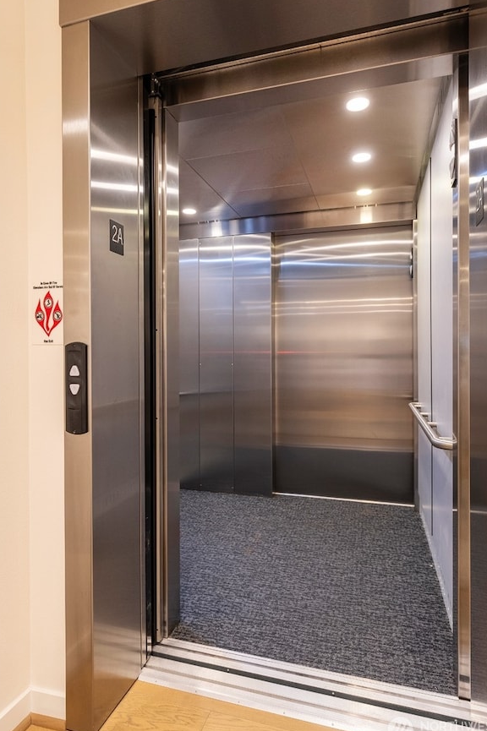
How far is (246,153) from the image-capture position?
2.70 m

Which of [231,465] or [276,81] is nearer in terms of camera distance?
[276,81]

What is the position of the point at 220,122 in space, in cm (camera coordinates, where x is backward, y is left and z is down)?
(-231, 13, -134)

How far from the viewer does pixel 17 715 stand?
1482 mm

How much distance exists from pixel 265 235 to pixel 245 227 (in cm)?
21

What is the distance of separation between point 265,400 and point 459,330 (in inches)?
104

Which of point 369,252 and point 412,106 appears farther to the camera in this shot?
point 369,252

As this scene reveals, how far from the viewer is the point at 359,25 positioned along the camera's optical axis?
1387 mm

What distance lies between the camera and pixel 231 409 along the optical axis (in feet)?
13.8

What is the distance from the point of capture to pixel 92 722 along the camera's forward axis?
1.44 m

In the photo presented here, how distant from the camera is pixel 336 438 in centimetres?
402

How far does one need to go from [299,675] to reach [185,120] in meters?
2.40

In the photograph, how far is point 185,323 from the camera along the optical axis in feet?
14.3

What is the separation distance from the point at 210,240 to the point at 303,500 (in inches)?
105

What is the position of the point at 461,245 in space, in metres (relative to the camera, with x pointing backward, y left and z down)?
(-1.54, -0.80, -0.44)

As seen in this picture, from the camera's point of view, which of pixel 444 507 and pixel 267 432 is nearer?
pixel 444 507

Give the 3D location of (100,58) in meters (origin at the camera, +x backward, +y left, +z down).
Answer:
(-1.45, 0.49, -1.06)

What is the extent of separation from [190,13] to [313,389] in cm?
317

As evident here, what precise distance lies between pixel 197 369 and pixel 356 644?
2.87 meters

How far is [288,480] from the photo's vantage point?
13.7 feet

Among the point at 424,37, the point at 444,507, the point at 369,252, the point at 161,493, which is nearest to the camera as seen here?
the point at 424,37

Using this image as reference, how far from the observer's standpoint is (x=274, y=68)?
1648 mm

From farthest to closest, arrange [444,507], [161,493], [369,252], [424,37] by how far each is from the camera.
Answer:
[369,252] → [444,507] → [161,493] → [424,37]
